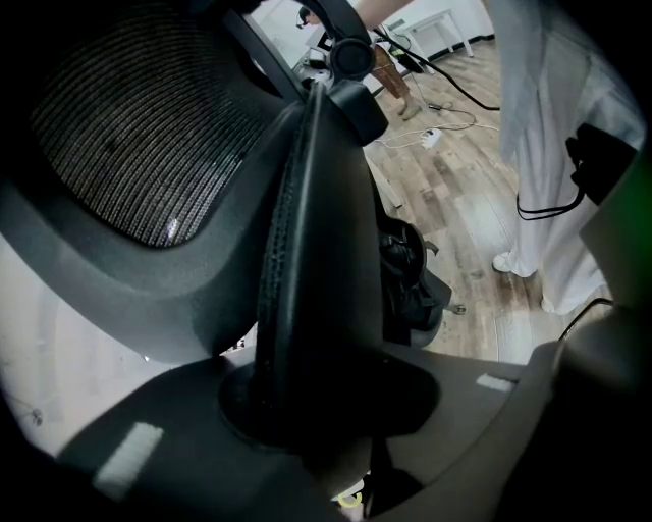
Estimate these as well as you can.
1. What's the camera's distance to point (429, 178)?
roughly 95.8 cm
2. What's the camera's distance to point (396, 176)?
roughly 118.2 cm
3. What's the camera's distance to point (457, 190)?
roughly 79.2 cm
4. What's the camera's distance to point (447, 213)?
roughly 82.7 cm
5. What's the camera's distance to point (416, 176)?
roughly 104.7 cm
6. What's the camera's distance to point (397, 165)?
roughly 119.7 cm
